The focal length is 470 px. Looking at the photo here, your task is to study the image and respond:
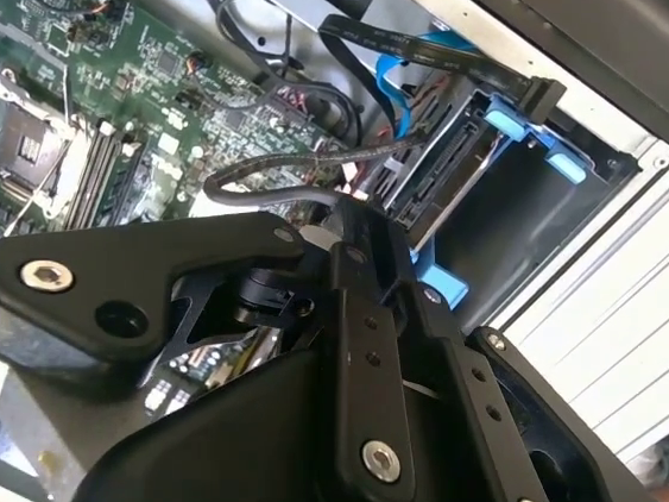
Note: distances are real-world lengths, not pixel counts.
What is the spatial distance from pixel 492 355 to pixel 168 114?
311 millimetres

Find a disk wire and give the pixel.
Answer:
[311, 158]

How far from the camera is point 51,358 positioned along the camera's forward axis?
0.219 feet

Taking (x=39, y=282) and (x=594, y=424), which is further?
(x=594, y=424)

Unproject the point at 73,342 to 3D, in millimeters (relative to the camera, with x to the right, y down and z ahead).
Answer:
(-36, 12, 65)

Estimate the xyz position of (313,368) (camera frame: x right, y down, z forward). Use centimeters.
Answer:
(-0.4, 2.1, 8.7)

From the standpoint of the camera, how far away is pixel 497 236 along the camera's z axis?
0.804 feet

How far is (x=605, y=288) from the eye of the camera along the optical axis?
37.1cm

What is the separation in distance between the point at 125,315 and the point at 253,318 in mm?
36

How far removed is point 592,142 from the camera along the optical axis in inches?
6.99

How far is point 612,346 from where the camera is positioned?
0.39 m

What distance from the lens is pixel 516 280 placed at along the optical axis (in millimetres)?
215

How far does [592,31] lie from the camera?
15.2cm

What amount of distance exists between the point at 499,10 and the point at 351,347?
0.433 feet

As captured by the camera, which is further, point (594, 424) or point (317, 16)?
point (594, 424)

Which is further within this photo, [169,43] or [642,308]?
[642,308]

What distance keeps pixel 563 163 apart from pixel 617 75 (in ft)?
0.12

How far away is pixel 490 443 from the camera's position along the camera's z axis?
7.5cm

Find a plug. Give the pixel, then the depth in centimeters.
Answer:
(542, 95), 14.7 centimeters
